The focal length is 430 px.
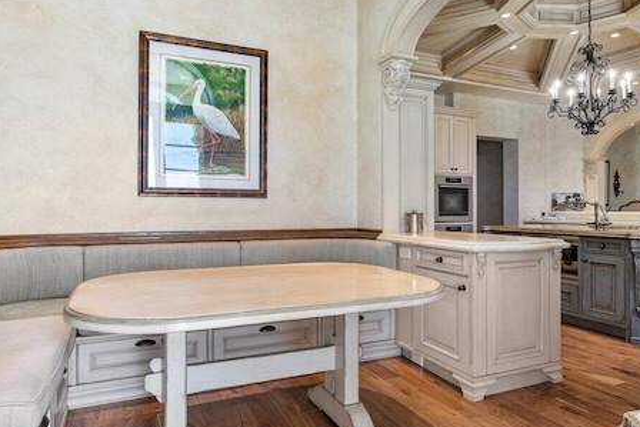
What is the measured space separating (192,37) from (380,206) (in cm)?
193

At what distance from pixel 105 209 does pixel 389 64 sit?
2321mm

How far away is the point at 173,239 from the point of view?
3.01 metres

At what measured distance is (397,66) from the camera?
3.22 m

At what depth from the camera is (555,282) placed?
277 centimetres

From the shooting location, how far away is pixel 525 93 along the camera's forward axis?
634 centimetres

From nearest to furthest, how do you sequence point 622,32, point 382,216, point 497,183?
1. point 382,216
2. point 622,32
3. point 497,183

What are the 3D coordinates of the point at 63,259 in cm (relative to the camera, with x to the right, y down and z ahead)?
(-157, 28, 261)

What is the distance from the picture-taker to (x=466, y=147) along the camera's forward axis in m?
5.39

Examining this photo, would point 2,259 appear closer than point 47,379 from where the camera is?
No

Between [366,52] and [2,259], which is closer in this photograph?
[2,259]

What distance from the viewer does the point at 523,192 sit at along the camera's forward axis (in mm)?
6766

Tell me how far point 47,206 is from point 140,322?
1971 millimetres

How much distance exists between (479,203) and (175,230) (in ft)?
17.5

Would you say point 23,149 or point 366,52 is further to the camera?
point 366,52

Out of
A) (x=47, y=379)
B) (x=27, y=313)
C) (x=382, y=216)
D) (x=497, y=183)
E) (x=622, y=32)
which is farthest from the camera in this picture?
(x=497, y=183)

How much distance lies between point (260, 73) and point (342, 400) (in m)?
2.45

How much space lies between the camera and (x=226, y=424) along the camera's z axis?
223cm

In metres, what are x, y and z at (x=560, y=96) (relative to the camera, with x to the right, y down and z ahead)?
(3.81, -1.86, 6.78)

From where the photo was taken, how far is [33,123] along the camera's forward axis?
2.76m

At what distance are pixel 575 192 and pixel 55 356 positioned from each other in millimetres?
7719

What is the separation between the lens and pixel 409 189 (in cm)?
347

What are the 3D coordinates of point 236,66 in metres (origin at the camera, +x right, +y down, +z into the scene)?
(-0.65, -1.14, 3.29)
